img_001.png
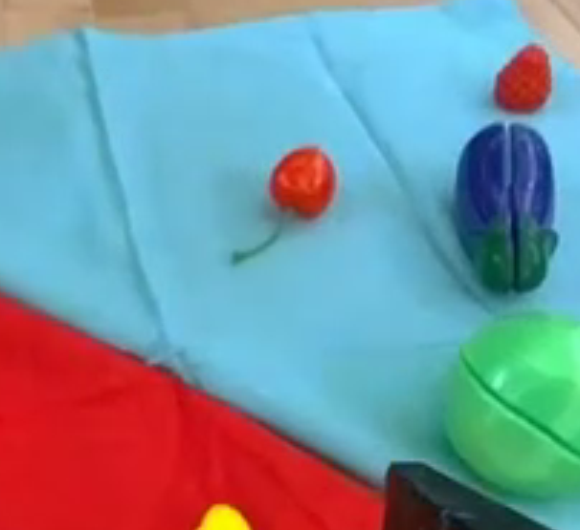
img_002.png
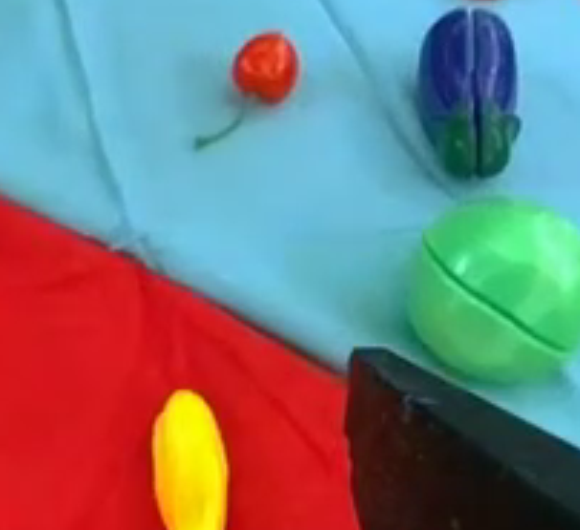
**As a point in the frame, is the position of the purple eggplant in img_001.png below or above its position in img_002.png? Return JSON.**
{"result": "below"}

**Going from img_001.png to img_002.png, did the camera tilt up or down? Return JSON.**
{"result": "down"}

